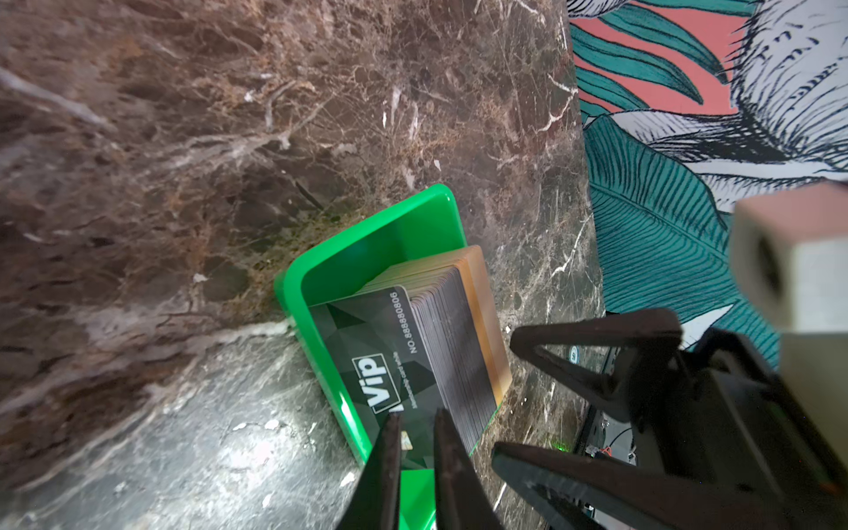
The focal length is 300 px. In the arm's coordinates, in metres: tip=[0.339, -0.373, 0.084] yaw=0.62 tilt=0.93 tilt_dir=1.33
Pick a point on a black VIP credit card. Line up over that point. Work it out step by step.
Black VIP credit card: pixel (366, 324)
Going straight down, the gripper lands at: (312, 380)
Offset right in the picture ≈ 0.006 m
Offset up in the picture ≈ 0.026 m
Picture right, in the arm's axes = (cos(yaw), sin(yaw)) = (cos(0.62), sin(0.62)) = (0.814, 0.581)
Picture up, in the arm's axes = (-sin(yaw), cos(yaw)) = (-0.581, 0.814)
Move = offset right × picture right + offset up × picture up = 0.006 × (0.814, 0.581) + 0.026 × (-0.581, 0.814) = (-0.010, 0.025) m
Target = tip + move = (0.339, -0.373) + (-0.010, 0.025) = (0.329, -0.348) m
Length of the move = √((-0.010)² + 0.025²) = 0.027 m
Lined up before moving (within 0.02 m)? 0.027 ≥ 0.02, so no
